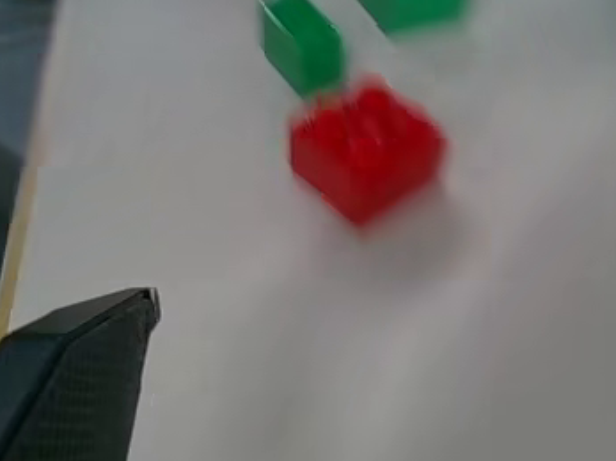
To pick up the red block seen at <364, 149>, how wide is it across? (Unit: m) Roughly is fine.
0.04 m
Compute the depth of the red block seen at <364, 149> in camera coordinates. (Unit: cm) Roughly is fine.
19 cm
